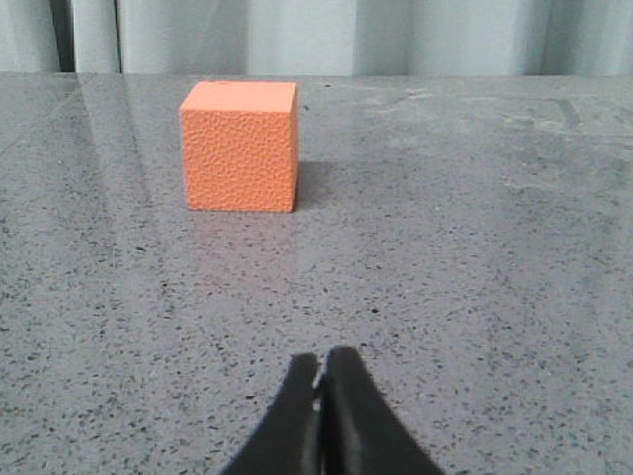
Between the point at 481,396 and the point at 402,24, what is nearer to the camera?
the point at 481,396

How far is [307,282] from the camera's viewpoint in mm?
302

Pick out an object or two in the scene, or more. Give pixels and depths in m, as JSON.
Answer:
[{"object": "orange cube", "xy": [241, 146], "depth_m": 0.349}]

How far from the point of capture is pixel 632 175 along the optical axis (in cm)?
42.1

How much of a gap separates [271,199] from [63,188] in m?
0.13

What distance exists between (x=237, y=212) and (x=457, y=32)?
381 mm

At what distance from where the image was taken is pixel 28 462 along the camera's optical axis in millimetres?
208

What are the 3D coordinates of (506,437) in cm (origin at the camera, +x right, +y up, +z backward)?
(6.3, -6.7, -21.8)

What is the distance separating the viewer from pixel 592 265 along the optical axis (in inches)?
12.55

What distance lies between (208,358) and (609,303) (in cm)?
17.7

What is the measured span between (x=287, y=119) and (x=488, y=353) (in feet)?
0.53

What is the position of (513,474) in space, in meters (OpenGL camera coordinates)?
(0.062, -0.074, -0.205)

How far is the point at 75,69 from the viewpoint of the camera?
645 millimetres

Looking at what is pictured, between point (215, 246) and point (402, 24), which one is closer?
point (215, 246)

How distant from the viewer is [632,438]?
0.715ft

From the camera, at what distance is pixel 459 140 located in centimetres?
48.1

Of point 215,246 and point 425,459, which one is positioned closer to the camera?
point 425,459

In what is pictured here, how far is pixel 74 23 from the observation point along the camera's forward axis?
62.2 cm
